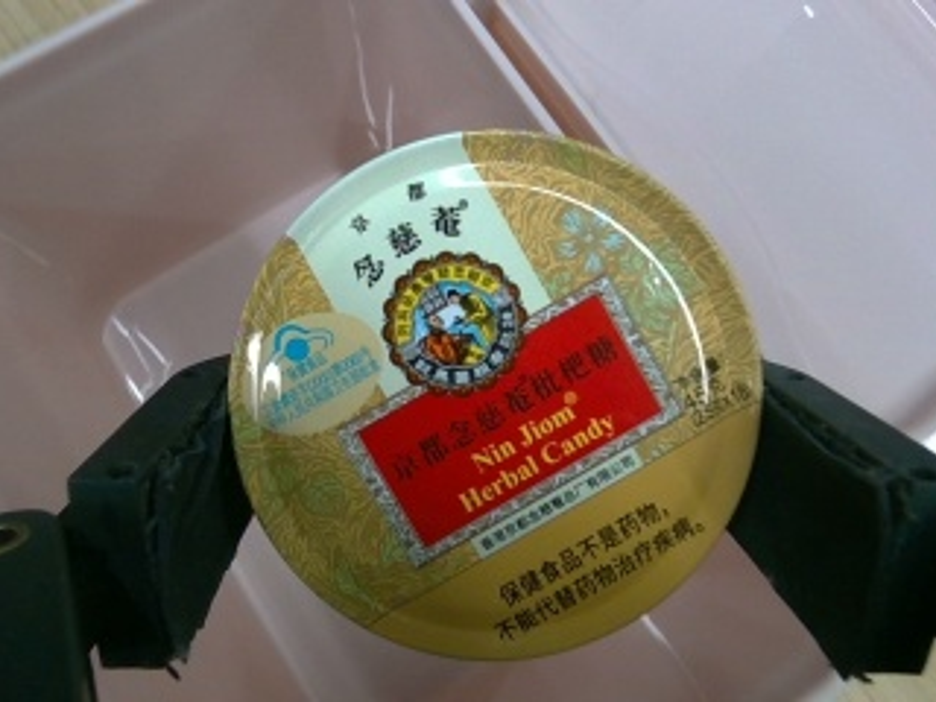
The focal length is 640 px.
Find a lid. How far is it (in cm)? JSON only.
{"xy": [498, 387], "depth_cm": 7.7}
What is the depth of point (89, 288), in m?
0.24
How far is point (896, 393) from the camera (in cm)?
26.9
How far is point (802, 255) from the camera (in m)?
0.28
